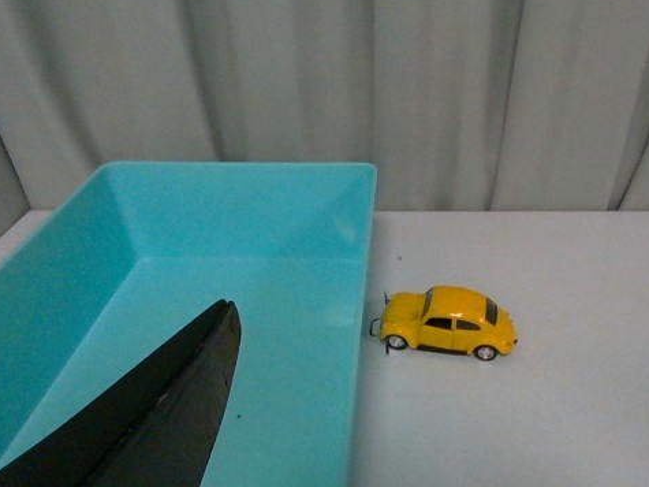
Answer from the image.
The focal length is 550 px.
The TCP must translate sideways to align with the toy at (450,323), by 29 mm to the right.
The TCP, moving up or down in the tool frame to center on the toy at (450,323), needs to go 231 mm down.
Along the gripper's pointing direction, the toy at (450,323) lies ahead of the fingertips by 236 mm.
